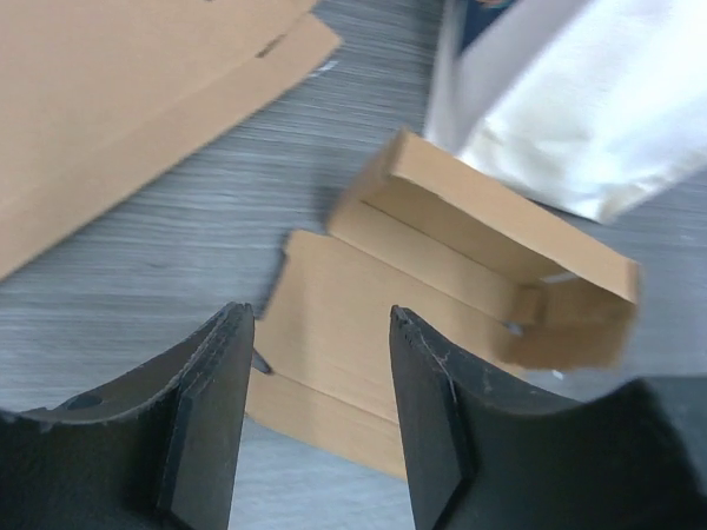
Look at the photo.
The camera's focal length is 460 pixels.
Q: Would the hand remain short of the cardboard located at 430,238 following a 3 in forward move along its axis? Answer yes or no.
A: yes
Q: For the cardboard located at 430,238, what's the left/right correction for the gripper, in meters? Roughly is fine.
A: right by 0.06 m
